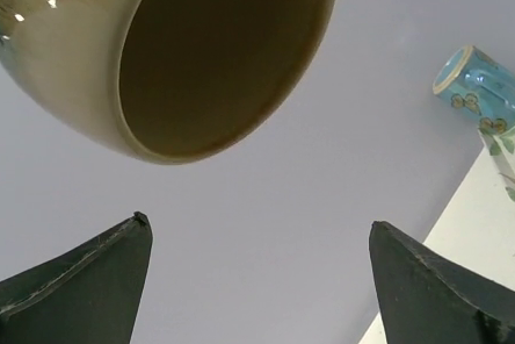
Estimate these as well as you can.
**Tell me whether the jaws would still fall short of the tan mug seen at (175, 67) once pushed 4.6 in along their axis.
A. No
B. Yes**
A

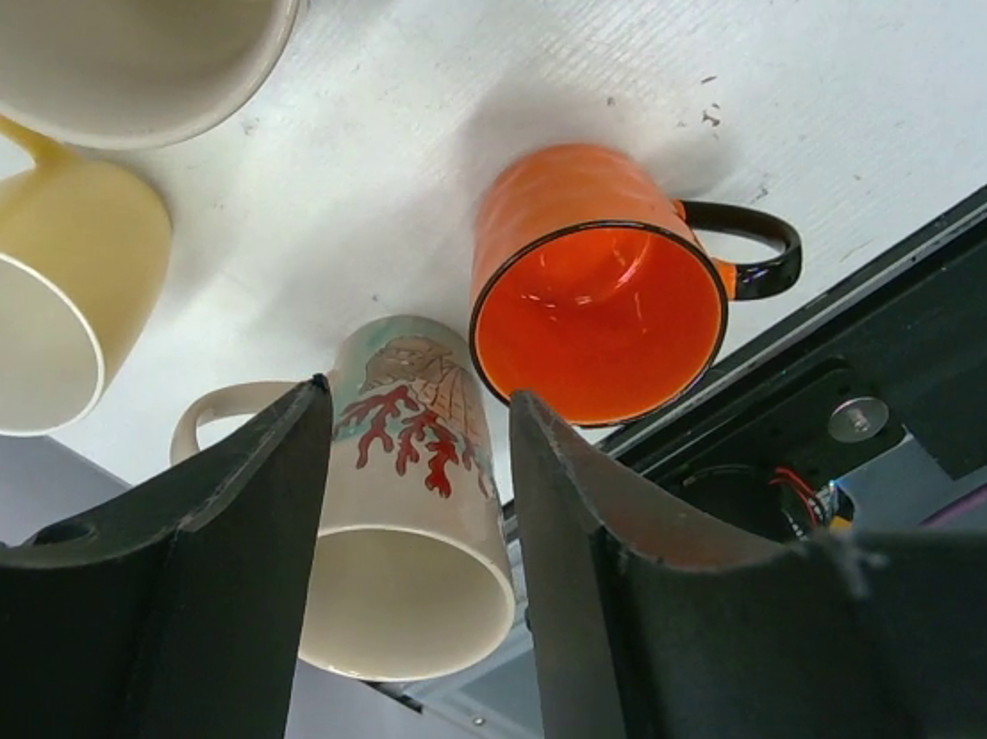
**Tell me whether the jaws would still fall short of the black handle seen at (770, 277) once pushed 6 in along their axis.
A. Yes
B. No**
B

